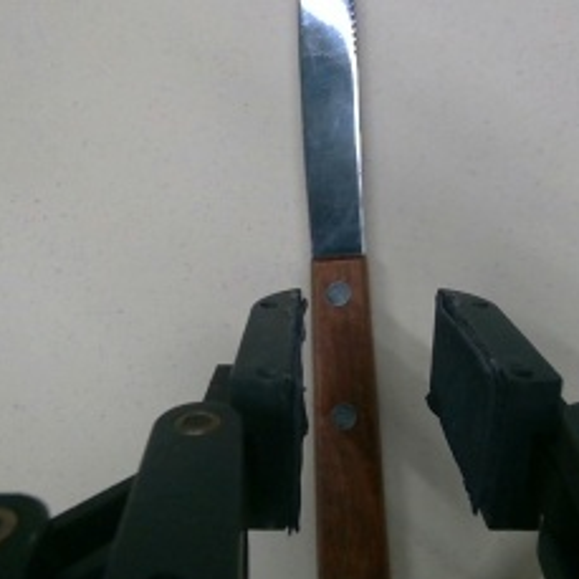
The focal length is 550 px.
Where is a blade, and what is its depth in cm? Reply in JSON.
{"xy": [329, 120], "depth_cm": 14.2}
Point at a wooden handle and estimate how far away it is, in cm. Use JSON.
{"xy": [352, 519], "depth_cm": 11.1}
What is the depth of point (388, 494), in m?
0.119
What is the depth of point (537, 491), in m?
0.071
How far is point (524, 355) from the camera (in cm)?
7.4
